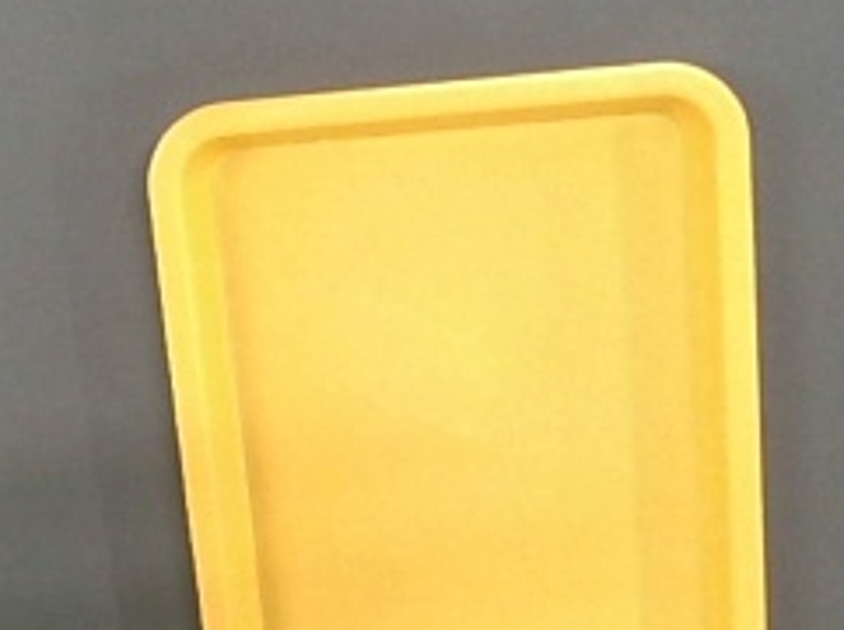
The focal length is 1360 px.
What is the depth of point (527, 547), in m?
0.663
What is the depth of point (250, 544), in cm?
66.6
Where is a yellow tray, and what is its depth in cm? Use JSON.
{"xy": [464, 299], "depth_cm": 63.9}
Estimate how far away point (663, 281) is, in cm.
63.2
